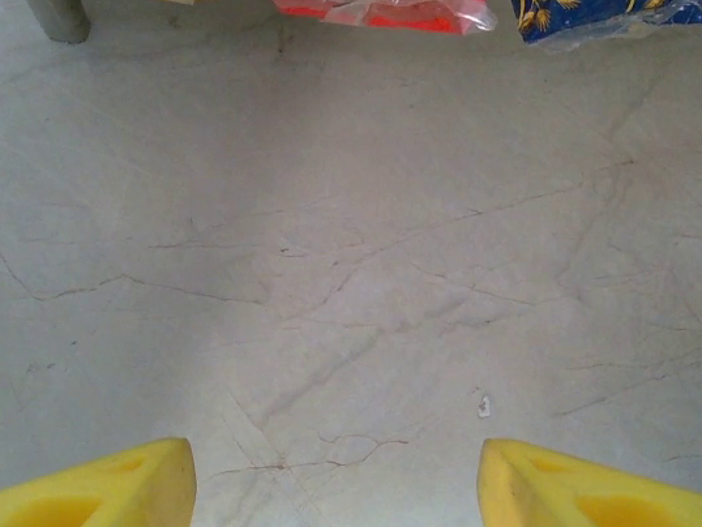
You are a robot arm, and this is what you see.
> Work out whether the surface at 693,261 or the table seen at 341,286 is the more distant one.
surface at 693,261
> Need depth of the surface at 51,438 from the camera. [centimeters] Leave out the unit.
18.6
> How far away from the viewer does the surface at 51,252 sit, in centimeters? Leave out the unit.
21.2
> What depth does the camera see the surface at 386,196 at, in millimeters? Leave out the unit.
247
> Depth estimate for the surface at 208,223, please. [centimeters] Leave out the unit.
22.8
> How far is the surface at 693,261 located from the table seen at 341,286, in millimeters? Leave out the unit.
181
